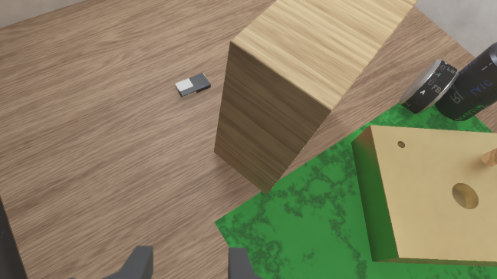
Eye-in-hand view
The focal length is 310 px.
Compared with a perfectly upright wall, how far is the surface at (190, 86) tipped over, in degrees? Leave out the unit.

90

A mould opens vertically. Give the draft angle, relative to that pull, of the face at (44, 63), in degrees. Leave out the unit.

90

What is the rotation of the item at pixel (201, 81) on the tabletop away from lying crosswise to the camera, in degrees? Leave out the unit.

31

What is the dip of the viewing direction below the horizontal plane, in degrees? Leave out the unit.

63

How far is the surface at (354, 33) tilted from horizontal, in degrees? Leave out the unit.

0

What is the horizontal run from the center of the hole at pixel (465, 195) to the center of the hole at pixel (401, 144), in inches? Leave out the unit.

4

